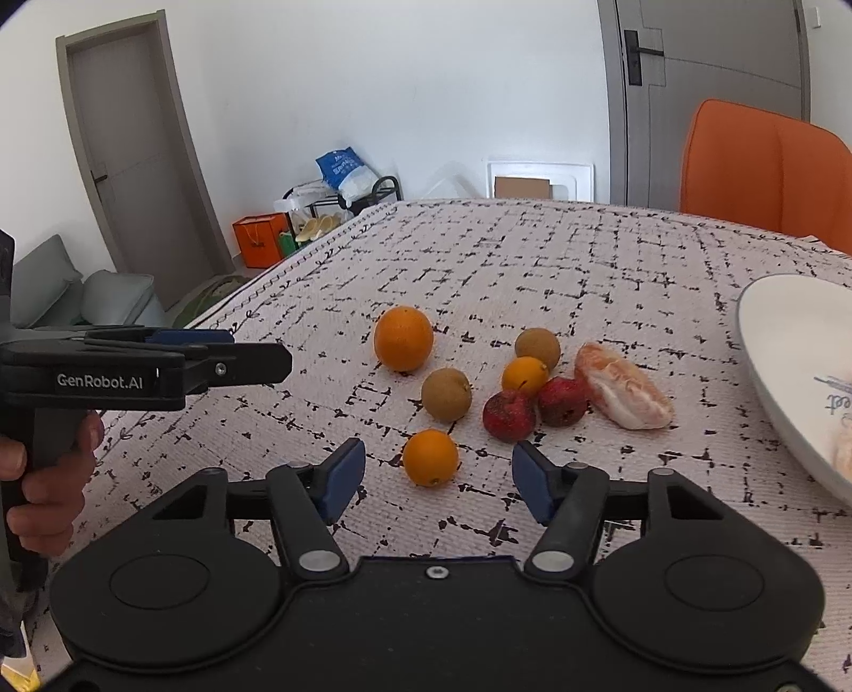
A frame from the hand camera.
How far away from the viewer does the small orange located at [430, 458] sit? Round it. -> 16 cm
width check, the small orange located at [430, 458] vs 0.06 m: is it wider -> no
